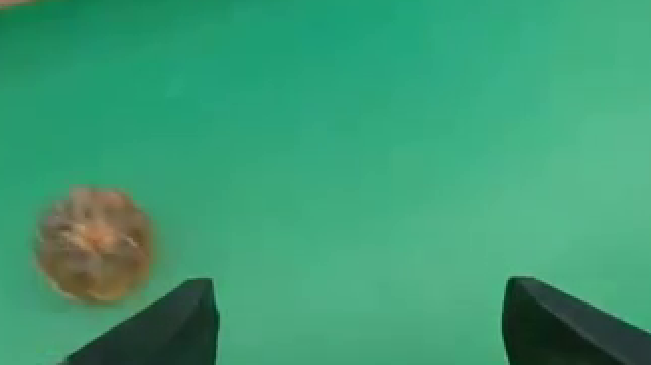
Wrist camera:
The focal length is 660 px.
(1) Teleop here, how wide is the small dark glassy trinket so I can set the jaws?
Solution: 2.5 cm
